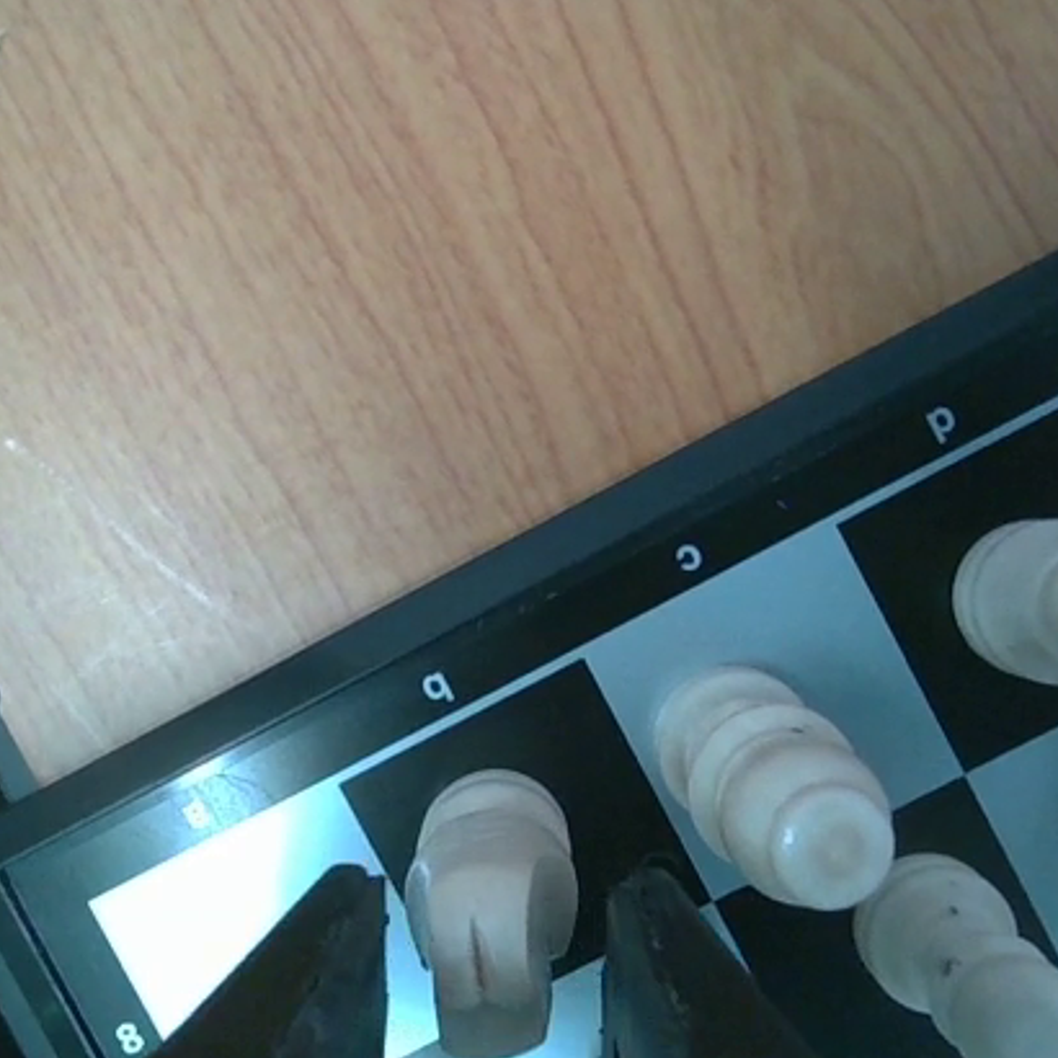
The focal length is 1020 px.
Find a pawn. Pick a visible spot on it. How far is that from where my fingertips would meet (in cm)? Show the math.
Where the fingertips would meet: at (505, 927), depth ≈ 9.5 cm
Pawn: at (938, 938), depth ≈ 9.9 cm
Forward = object depth - fingertip depth = 9.9 - 9.5 = 0.4 cm
Right of the fingertips ≈ 4.3 cm
Down from the fingertips ≈ 0.3 cm
Distance = sqrt(forward^2 + right^2 + down^2) = sqrt(0.4^2 + 4.3^2 + 0.3^2) = 4.3 cm
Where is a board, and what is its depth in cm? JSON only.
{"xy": [811, 571], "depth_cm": 11.3}
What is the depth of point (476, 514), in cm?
13.1
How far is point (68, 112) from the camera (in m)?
0.131
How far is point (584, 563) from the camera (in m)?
0.114
